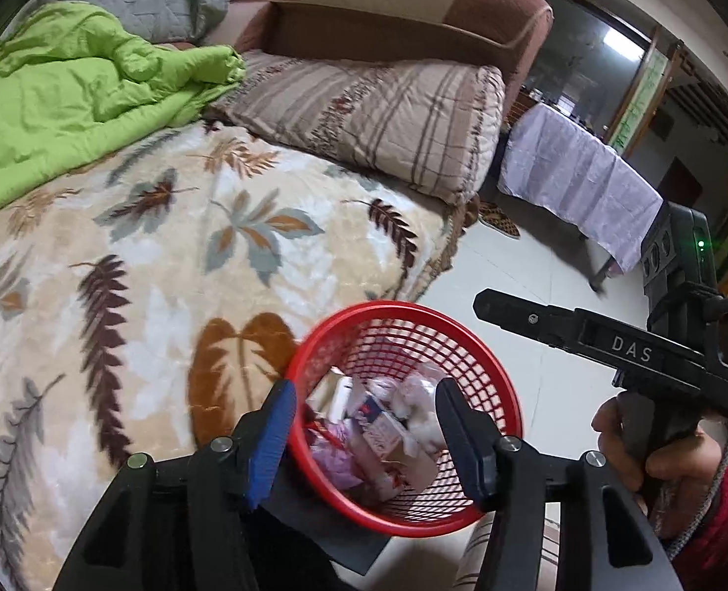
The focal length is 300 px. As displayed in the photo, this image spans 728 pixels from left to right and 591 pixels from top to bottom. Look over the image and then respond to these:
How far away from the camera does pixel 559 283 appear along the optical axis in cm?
140.5

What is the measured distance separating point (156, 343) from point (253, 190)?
252 mm

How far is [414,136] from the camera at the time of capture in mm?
442

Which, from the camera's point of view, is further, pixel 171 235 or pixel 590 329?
pixel 171 235

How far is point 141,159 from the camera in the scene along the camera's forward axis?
0.379 meters

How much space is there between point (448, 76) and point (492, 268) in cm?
93.7

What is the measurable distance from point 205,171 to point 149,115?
261 mm

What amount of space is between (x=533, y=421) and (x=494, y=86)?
2.918 ft

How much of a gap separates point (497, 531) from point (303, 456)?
0.507 ft

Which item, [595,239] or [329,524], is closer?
[329,524]

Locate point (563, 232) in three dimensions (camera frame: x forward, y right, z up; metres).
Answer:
(1.924, 1.520, 0.496)

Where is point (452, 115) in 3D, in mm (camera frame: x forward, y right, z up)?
(431, 147, 304)

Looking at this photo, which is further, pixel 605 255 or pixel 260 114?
pixel 605 255

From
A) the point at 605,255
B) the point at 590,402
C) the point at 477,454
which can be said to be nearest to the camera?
the point at 477,454

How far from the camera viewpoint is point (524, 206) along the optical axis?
194.0 centimetres

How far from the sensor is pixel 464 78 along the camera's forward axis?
0.441m

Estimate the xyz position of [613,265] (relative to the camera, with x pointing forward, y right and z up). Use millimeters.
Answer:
(1412, 1548, 204)

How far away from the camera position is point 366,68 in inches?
21.75

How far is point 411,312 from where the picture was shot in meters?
0.292

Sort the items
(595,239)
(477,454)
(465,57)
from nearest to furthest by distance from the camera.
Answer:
1. (477,454)
2. (465,57)
3. (595,239)

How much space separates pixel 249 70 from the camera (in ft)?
1.814

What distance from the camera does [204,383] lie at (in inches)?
7.67

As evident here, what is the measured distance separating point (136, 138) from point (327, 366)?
578 millimetres
